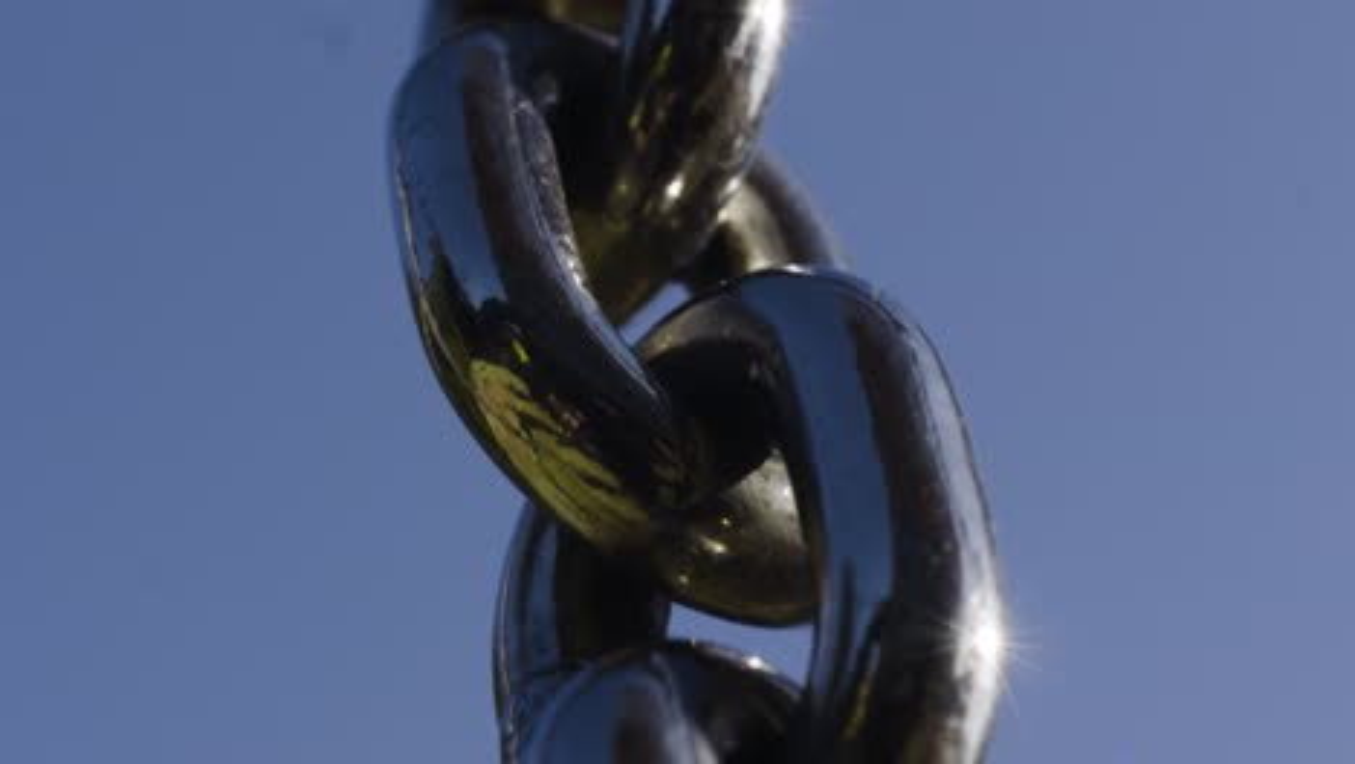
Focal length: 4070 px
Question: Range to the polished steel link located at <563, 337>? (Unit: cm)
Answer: 28.6 centimetres

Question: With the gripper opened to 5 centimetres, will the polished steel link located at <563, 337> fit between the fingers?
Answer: Yes

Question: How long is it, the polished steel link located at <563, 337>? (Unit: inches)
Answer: 1.8 inches

